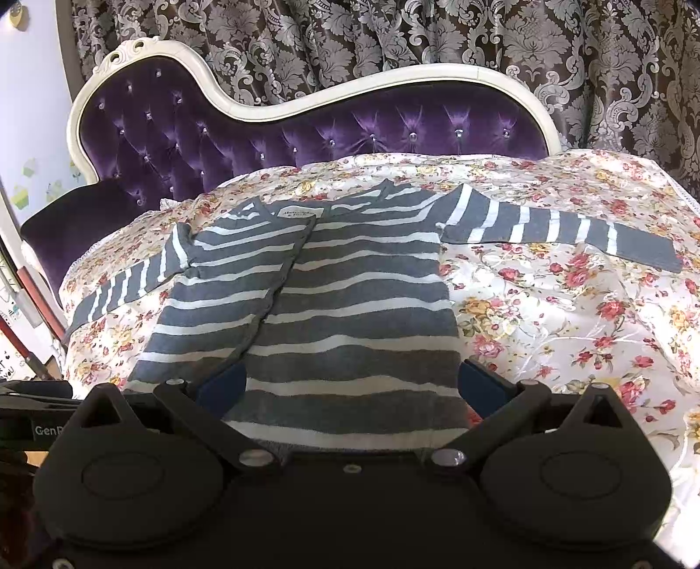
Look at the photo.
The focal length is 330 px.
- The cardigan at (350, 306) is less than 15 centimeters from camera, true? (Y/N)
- N.
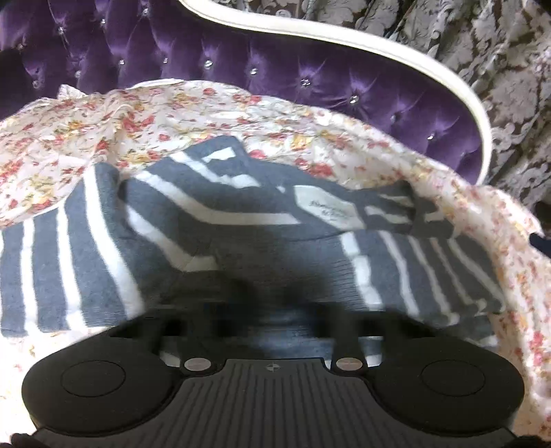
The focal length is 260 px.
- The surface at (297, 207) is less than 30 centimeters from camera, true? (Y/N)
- Y.
